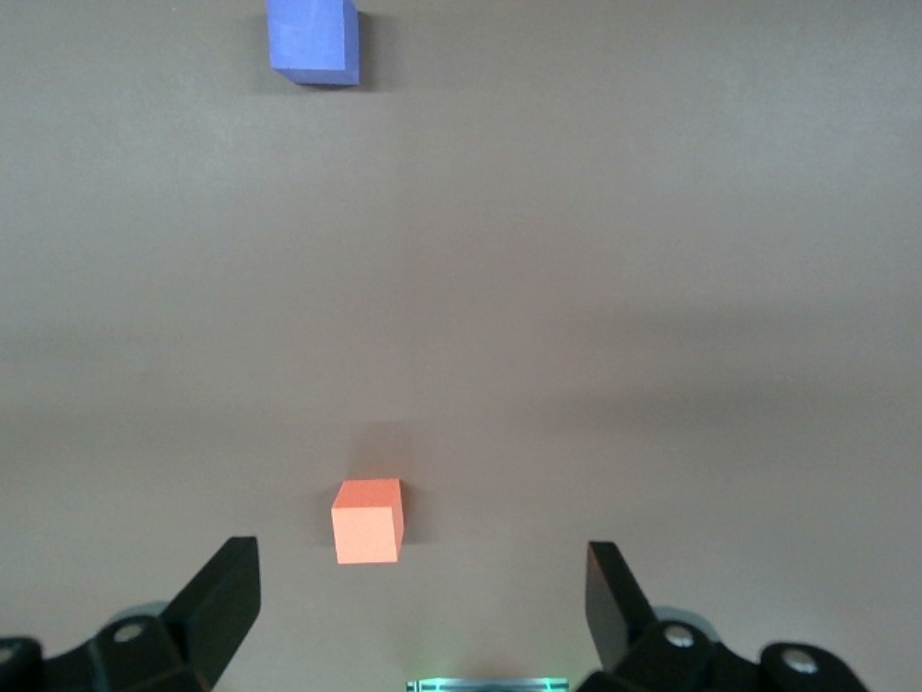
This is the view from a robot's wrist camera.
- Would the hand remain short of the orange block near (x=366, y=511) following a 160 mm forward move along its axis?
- yes
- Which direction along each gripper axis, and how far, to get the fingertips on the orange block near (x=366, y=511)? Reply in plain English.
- Using the gripper's own axes, the move from the fingertips to the orange block near (x=366, y=511) is 82 mm left, 144 mm down and 370 mm forward.
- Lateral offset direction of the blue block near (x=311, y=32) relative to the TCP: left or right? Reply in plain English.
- Aligning the TCP with the blue block near (x=311, y=32) requires a shift to the left.
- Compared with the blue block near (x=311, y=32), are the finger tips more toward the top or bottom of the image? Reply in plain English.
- The finger tips are nearer the bottom of the image than the blue block near (x=311, y=32).
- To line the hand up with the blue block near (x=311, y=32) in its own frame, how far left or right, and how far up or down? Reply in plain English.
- The alignment correction needed for the blue block near (x=311, y=32) in gripper coordinates is 106 mm left and 274 mm up.
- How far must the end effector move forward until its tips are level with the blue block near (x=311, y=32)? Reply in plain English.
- The remaining forward travel before the fingers are even with the blue block near (x=311, y=32) is 305 mm.
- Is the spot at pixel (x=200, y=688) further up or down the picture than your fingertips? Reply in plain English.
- In the picture, the spot at pixel (x=200, y=688) appears further down.
